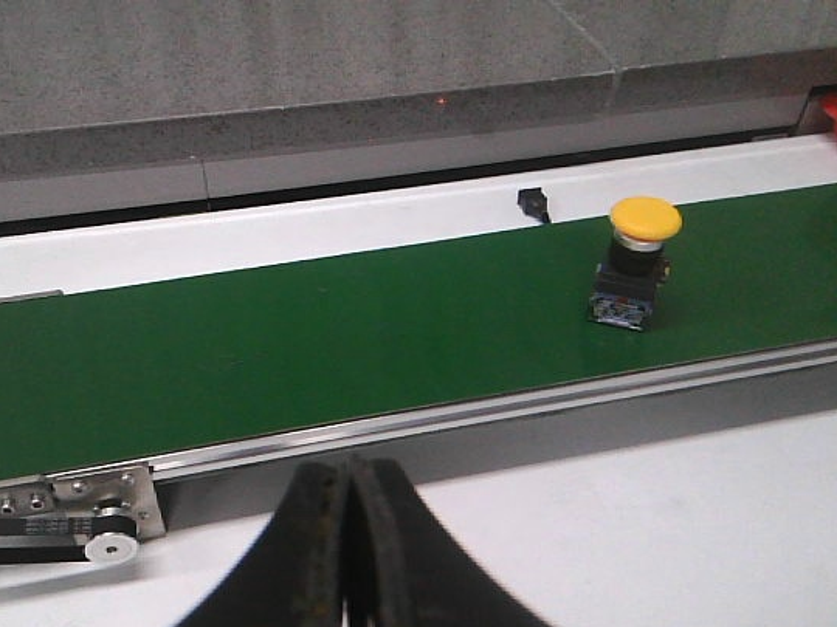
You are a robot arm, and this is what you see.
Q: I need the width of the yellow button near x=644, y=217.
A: approx. 1.5 in
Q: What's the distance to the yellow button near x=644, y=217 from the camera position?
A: approx. 17.1 in
